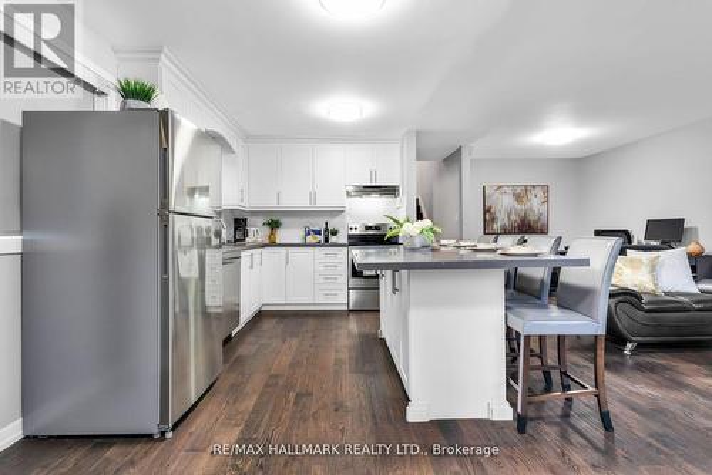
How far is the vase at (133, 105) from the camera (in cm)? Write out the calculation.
Opposite edges: (119, 107), (151, 105)
Physical span ~ 17.9 cm
Span in the image = sqrt((151 - 119)**2 + (107 - 105)**2) = 32 px
Focal length ~ 380 px
Distance = focal length * physical span / span in the image = 380 * 17.9 / 32 = 212.6 cm
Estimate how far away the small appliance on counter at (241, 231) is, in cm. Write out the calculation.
Opposite edges: (240, 217), (240, 241)
Physical span ~ 34.3 cm
Span in the image = 241 - 217 = 24 px
Distance = focal length * physical span / span in the image = 380 * 34.3 / 24 = 543.1 cm
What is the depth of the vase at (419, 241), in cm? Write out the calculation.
Opposite edges: (402, 244), (432, 241)
Physical span ~ 22.2 cm
Span in the image = sqrt((432 - 402)**2 + (244 - 241)**2) = 30 px
Distance = focal length * physical span / span in the image = 380 * 22.2 / 30 = 281.2 cm
